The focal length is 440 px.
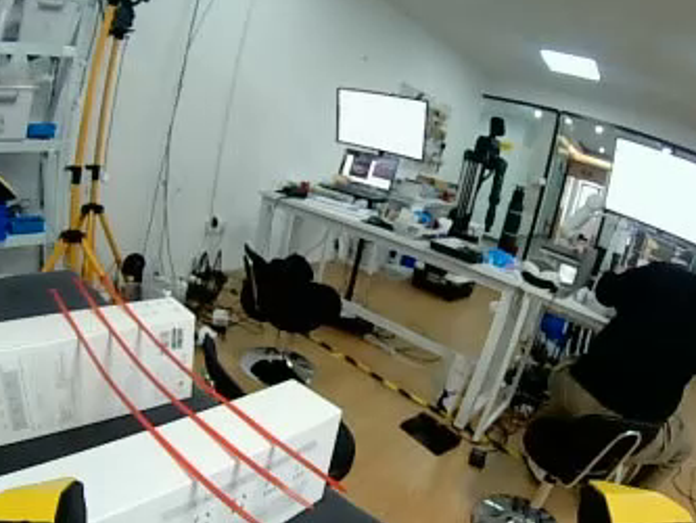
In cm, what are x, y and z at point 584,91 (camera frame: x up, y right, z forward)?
(211.8, 286.0, 452.4)

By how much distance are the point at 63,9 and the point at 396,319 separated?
2.824 m

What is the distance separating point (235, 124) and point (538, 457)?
270.7 centimetres

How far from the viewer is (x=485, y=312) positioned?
3.734m

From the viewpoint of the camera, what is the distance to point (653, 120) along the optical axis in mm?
4359

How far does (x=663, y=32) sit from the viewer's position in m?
2.260

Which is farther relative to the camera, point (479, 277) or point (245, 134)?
point (245, 134)

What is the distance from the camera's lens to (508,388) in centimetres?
213.4

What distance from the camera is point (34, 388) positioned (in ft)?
1.101

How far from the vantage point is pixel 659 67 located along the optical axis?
2.872 metres

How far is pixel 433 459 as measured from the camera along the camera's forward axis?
1.641 m

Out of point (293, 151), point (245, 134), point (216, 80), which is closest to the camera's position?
point (216, 80)

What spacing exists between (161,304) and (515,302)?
1541mm

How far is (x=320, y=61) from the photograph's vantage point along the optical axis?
332.1 centimetres

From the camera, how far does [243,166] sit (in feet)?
10.100

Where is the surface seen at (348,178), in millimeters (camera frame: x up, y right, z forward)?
(501, 1, 2641)

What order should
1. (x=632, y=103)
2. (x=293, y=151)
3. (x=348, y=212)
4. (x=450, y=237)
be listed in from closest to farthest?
(x=450, y=237) → (x=348, y=212) → (x=293, y=151) → (x=632, y=103)

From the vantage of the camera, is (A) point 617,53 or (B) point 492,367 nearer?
(B) point 492,367

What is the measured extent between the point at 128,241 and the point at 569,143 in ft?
17.128

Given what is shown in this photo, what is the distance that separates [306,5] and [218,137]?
1.278 meters

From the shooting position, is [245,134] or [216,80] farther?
[245,134]

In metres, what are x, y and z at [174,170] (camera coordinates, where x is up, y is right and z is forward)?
(0.599, -1.104, 2.638)

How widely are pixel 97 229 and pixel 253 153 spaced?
1.273 meters
